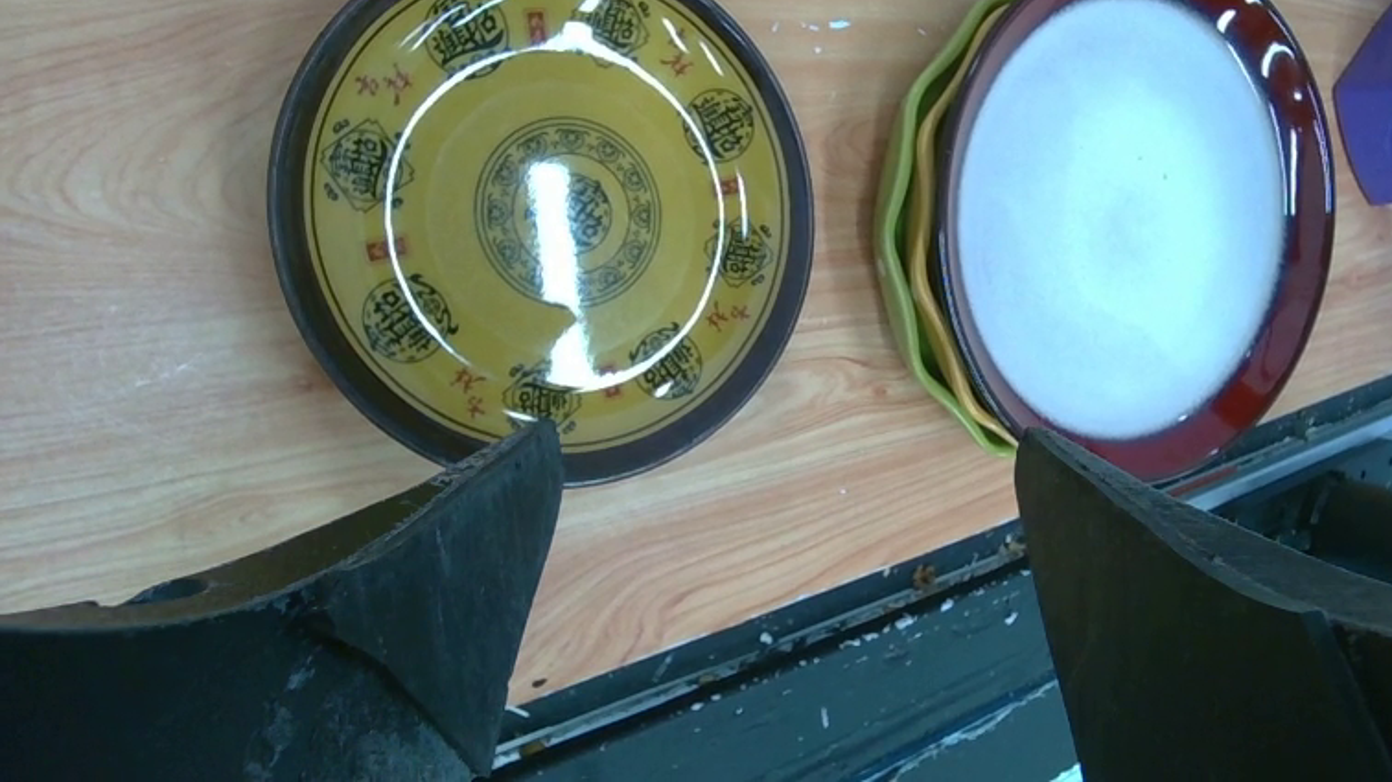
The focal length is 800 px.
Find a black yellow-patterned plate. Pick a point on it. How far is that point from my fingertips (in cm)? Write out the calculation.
Where the fingertips would meet: at (787, 441), depth ≈ 14.9 cm
Black yellow-patterned plate: at (544, 207), depth ≈ 22.6 cm
Ahead = object depth - fingertip depth = 22.6 - 14.9 = 7.7 cm
Right of the fingertips ≈ -7.0 cm
Down from the fingertips ≈ -5.8 cm
Total distance = sqrt(ahead^2 + right^2 + down^2) = sqrt(7.7^2 + (-7.0)^2 + (-5.8)^2) = 11.9 cm
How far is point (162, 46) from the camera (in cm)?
18.6
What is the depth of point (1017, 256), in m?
0.291
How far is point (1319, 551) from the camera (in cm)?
47.9
